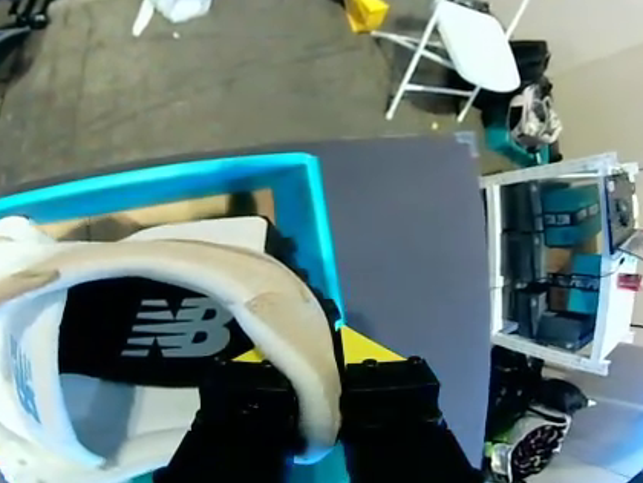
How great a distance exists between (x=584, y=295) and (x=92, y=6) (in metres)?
2.317

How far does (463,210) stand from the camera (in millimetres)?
445

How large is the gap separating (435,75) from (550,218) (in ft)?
2.846

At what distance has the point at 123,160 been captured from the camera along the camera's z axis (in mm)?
942

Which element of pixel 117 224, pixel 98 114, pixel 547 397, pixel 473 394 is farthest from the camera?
pixel 547 397

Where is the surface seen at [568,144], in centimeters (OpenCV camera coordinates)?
(158.5, -56.9, 154.5)

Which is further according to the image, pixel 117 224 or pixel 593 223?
pixel 593 223

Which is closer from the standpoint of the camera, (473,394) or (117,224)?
(117,224)

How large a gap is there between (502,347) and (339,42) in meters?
1.634

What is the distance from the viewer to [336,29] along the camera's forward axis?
119.4 centimetres

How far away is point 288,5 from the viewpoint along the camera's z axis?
3.671 feet

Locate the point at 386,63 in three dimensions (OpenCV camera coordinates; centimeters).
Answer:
(29.7, -79.4, 127.5)

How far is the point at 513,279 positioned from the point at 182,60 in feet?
5.447

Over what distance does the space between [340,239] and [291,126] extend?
2.871 feet

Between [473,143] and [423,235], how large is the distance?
7.11 inches

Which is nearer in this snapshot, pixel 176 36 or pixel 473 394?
pixel 473 394

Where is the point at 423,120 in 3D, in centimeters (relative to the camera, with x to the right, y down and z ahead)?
(46.4, -54.0, 133.5)

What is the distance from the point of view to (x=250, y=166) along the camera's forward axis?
8.13 inches

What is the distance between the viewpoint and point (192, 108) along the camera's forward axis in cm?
101.5

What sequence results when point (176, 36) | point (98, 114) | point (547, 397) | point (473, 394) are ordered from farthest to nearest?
point (547, 397) → point (176, 36) → point (98, 114) → point (473, 394)

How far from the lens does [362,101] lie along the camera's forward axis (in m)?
1.233

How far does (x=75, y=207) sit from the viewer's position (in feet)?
0.695

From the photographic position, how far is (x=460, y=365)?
1.492 feet
